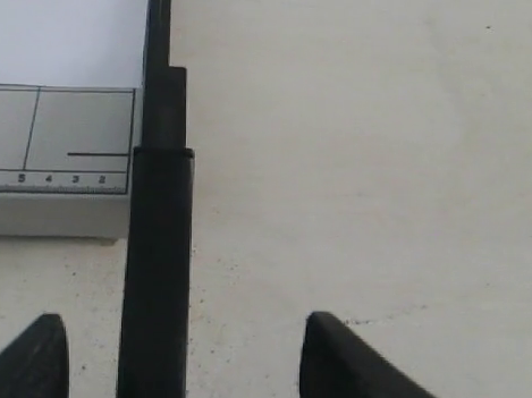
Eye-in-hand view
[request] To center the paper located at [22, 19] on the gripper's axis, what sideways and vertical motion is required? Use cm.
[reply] left 7.3 cm and up 6.1 cm
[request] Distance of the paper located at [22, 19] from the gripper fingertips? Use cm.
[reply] about 19.2 cm
